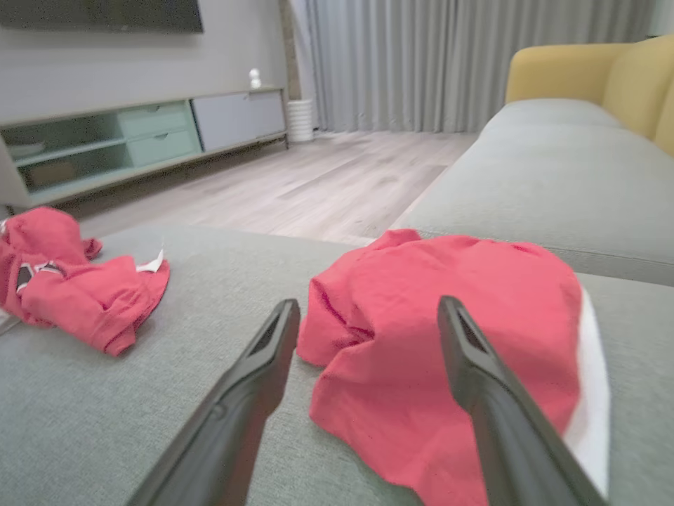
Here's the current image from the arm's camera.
Can you measure point 56,173 to point 630,485 (m)? Number only. 2.39
Say how far point 162,299 is from point 241,163. (in m) Number only. 2.61
How far off is point 56,173 from whoever took this picture (m)? Number only. 1.87
Compute the depth of point 227,102 in camera coordinates. (in m) Number only. 2.45
Please report the distance between the lens and point 241,163. (in m) Number only. 2.79
Which of these two is further from the camera: point 162,299, point 111,461? point 162,299
